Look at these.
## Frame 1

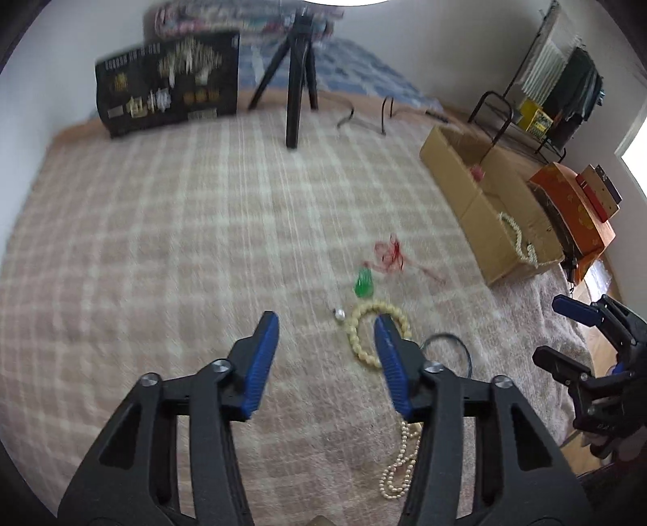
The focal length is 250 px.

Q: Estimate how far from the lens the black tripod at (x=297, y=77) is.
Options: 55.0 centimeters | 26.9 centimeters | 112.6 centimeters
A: 26.9 centimeters
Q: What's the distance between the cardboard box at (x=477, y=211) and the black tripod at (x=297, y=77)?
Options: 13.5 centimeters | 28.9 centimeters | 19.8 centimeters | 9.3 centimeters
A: 28.9 centimeters
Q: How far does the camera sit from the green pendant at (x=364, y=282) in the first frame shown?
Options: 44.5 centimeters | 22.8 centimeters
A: 22.8 centimeters
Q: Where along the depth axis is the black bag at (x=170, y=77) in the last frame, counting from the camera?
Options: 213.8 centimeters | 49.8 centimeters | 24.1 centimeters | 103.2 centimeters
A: 24.1 centimeters
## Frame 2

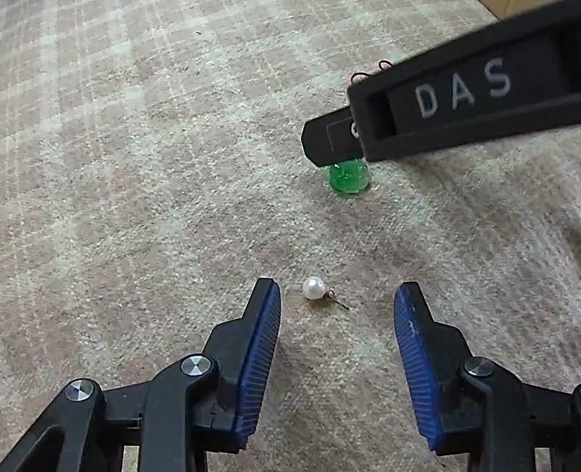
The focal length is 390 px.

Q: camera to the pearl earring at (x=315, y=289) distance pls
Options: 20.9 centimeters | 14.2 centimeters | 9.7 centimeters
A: 14.2 centimeters
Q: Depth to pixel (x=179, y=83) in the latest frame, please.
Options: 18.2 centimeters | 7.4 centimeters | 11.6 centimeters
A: 18.2 centimeters
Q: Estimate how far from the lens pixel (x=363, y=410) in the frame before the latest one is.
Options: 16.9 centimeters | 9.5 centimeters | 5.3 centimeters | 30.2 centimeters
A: 16.9 centimeters
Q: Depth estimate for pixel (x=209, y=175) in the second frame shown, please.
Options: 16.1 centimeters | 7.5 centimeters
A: 16.1 centimeters
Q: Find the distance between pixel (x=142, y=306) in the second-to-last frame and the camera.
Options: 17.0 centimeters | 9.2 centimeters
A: 17.0 centimeters
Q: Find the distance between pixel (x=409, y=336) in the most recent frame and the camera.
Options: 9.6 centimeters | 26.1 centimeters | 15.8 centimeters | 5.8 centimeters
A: 9.6 centimeters
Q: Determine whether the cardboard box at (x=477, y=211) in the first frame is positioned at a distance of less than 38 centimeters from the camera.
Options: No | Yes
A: Yes
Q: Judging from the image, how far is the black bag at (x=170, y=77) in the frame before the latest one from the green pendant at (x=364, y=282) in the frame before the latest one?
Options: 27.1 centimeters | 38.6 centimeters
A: 38.6 centimeters
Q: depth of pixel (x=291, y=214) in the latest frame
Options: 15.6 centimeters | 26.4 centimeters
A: 15.6 centimeters
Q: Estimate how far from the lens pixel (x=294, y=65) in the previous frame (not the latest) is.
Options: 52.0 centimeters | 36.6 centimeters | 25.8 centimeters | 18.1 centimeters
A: 25.8 centimeters
